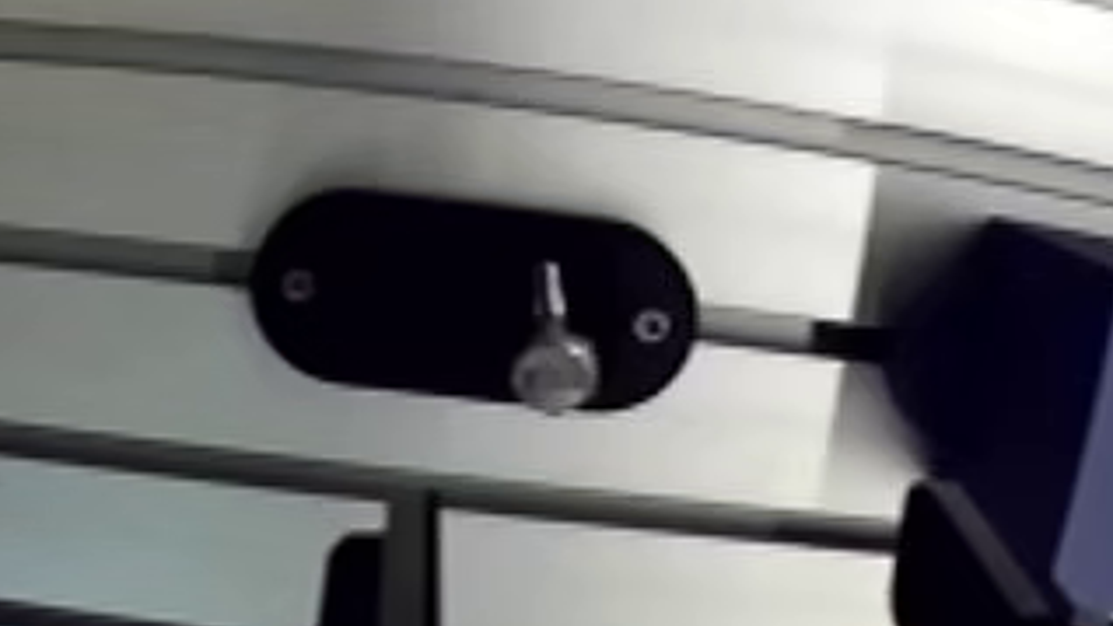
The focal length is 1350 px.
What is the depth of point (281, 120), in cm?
30.7
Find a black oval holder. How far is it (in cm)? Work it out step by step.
Location: (397, 274)
Edge pixels: (250, 274), (694, 329)
Span in pixels = sqrt((694 - 250)^2 + (329 - 274)^2) = 447 px
True span: about 10.4 cm
Distance = focal length * true span / span in pixels = 1350 * 10.4 / 447 = 31.4 cm
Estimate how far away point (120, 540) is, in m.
0.337
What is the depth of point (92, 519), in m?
0.335
